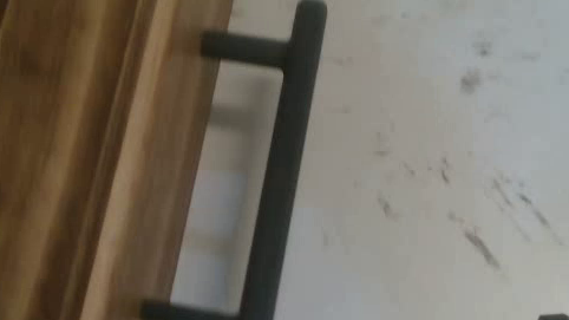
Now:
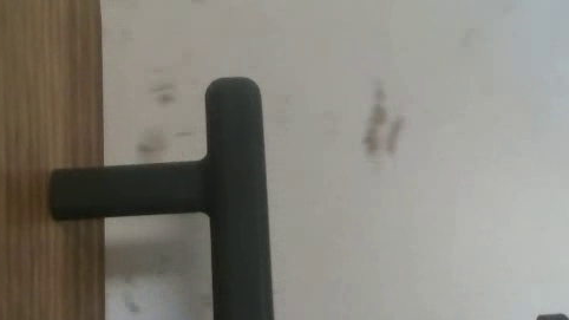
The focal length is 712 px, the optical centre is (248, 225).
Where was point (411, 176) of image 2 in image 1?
out of view
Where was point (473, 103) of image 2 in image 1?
out of view
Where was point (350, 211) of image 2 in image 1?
out of view
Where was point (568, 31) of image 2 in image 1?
out of view
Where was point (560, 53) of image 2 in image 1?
out of view
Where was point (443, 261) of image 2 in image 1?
out of view
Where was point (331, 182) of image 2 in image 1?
out of view
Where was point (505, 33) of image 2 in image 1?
out of view
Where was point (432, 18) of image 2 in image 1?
out of view
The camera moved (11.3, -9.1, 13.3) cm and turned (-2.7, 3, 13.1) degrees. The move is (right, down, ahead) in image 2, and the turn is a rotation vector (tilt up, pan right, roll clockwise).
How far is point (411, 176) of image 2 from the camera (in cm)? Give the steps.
Same point in image 1: out of view, so can't triangulate
Depth ≈ 24.7 cm
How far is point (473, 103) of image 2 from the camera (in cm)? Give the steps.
Same point in image 1: out of view, so can't triangulate
Depth ≈ 25.1 cm
